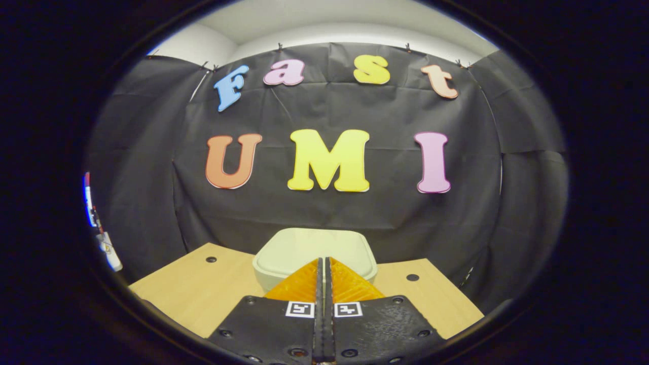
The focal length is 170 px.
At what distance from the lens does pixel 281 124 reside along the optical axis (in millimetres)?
706

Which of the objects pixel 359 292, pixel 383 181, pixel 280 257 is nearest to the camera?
pixel 359 292

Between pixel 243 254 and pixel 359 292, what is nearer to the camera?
pixel 359 292

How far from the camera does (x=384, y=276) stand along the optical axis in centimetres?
55.2

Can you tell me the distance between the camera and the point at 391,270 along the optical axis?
1.945 ft

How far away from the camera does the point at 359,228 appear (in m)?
0.682

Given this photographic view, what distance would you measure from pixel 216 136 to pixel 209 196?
0.367 meters

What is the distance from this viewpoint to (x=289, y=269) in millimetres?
204

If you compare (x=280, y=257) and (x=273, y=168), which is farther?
(x=273, y=168)

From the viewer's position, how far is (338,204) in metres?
0.699

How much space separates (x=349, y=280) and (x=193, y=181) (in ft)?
3.084

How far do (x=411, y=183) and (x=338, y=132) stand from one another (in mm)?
413

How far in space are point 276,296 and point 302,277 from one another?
0.034 meters

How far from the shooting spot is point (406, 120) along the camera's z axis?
2.024 ft

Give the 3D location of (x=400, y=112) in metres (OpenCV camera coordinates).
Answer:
(0.346, -0.396, 0.620)

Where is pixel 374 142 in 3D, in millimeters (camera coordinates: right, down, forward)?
(215, -224, 665)

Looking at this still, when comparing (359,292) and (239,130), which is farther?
(239,130)

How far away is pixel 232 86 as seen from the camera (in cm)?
66.1

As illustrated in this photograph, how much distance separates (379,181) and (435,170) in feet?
0.889

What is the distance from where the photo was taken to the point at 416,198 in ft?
2.050

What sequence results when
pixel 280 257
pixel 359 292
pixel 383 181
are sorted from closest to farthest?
pixel 359 292 < pixel 280 257 < pixel 383 181

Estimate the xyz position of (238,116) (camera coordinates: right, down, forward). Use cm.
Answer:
(-47.1, -43.3, 69.0)

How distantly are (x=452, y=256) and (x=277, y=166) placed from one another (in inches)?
41.75
